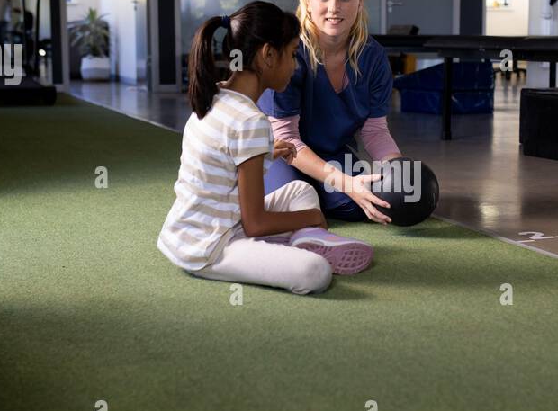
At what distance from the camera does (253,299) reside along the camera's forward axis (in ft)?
7.70

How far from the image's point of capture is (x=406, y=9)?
38.9 feet

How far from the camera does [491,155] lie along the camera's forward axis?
5.08m

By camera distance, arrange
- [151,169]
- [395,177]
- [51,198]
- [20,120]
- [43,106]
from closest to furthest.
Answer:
[395,177]
[51,198]
[151,169]
[20,120]
[43,106]

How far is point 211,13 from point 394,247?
853cm

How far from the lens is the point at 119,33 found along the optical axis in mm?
13528

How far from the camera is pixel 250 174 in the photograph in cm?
236

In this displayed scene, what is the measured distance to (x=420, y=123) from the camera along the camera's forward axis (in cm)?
701

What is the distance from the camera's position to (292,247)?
243cm

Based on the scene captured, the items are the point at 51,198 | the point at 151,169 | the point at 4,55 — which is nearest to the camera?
the point at 51,198

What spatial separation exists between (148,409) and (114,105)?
288 inches

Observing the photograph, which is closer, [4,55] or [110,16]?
[4,55]

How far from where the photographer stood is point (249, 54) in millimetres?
2368

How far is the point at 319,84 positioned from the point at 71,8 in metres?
12.4

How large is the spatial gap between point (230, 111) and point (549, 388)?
3.25 feet

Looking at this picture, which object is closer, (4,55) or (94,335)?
(94,335)

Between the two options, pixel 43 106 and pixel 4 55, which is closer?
pixel 43 106

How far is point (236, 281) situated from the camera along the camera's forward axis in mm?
2478

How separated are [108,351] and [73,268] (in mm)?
737

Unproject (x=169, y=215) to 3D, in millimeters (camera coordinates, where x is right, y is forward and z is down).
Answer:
(-258, 2512, 24)

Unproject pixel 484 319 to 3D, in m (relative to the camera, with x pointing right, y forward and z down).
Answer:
(0.43, 2.14, 0.24)

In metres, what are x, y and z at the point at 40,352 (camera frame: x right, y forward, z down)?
(-0.44, 1.98, 0.27)

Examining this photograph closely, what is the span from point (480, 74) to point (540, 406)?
6263 mm
